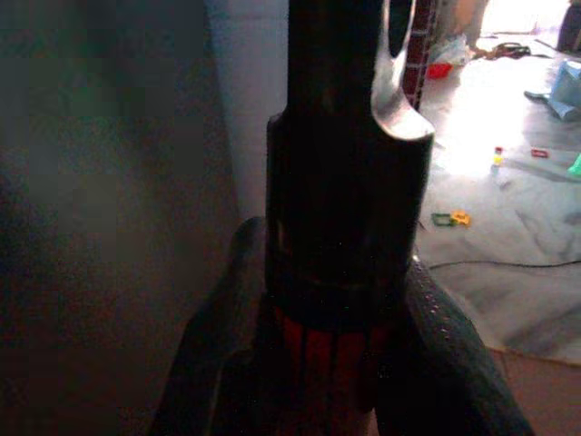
Input: Please give distance of the spot at <442, 225> from the spot at <308, 349>. Give it in cm. Digits only.
Output: 124.8
Input: The spot at <395, 294> or the spot at <442, 225>: which one is farther away from the camera?
Output: spot at <442, 225>
Input: For this photo, is the spot at <243, 111> or the spot at <269, 135> closer to the camera?
Output: spot at <269, 135>
